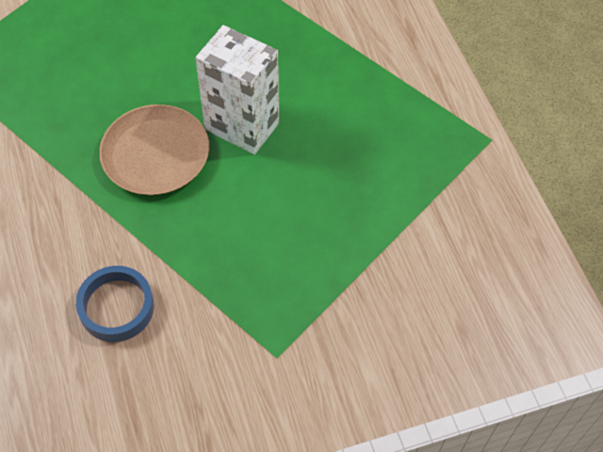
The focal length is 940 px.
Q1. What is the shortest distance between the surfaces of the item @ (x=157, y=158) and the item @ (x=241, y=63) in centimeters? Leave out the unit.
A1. 0.4

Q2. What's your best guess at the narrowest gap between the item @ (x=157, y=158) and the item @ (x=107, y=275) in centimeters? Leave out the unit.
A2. 11.1

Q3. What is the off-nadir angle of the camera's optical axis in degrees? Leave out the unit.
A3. 31

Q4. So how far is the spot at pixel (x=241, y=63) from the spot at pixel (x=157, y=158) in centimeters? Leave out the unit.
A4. 19.6

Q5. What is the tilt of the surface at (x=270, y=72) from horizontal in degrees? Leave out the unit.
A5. 90

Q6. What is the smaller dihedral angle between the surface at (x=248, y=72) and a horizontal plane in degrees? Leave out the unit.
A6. 0

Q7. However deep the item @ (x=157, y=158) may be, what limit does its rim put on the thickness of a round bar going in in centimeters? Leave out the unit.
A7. 14.4

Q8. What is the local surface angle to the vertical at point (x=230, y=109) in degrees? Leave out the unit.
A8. 0

